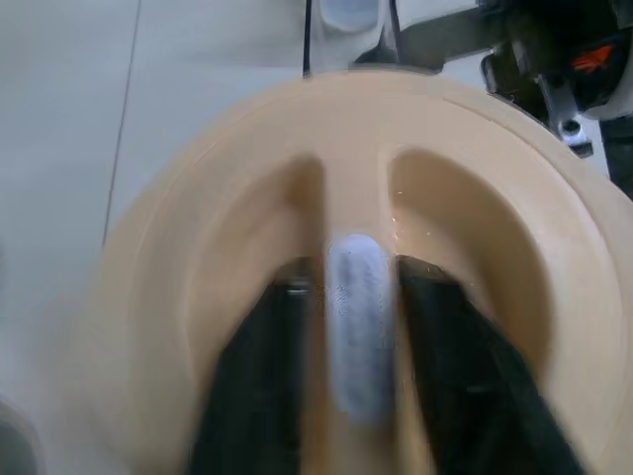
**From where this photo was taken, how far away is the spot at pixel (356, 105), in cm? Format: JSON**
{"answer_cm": 11.3}

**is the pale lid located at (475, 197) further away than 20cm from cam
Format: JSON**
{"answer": false}

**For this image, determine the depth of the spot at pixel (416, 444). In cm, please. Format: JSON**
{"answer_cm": 7.9}

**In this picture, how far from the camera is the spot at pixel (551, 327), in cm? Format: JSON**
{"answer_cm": 9.3}

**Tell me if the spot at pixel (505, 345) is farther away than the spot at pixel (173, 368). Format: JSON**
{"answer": false}

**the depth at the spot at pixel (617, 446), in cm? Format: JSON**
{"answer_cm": 8.3}

